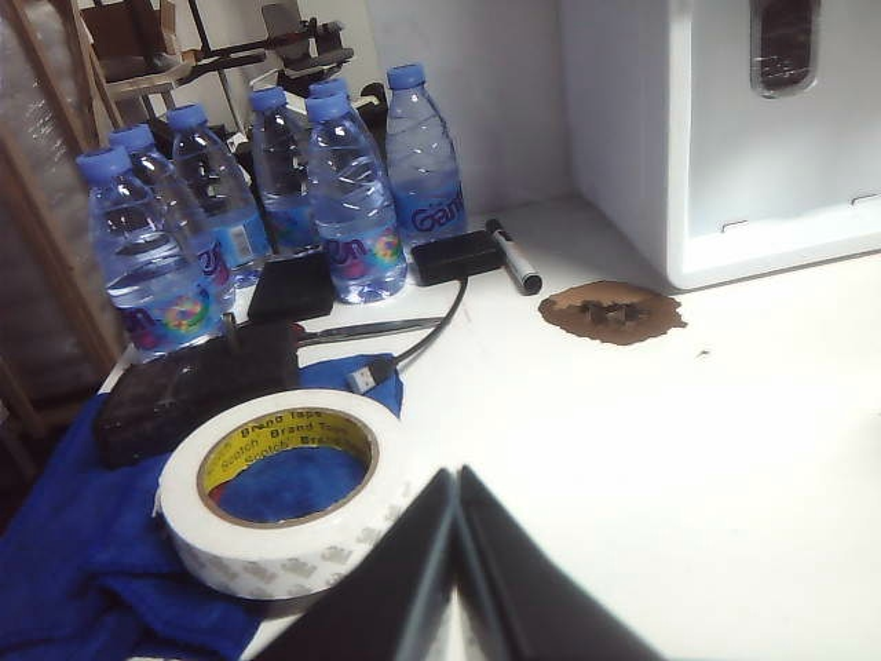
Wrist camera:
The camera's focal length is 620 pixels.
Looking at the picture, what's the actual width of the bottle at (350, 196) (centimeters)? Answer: 6.4 cm
